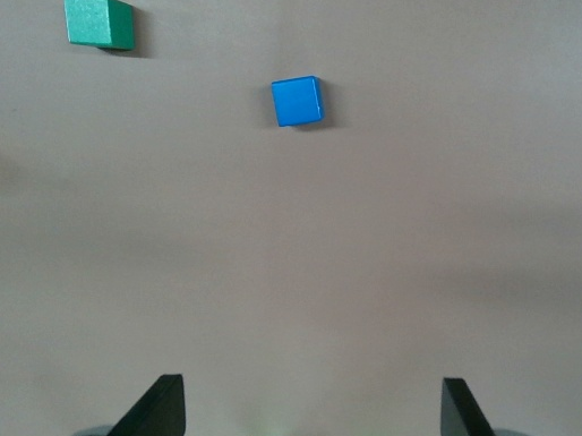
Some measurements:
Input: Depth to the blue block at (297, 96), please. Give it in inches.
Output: 19.0 in
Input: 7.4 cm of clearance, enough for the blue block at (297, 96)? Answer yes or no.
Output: yes
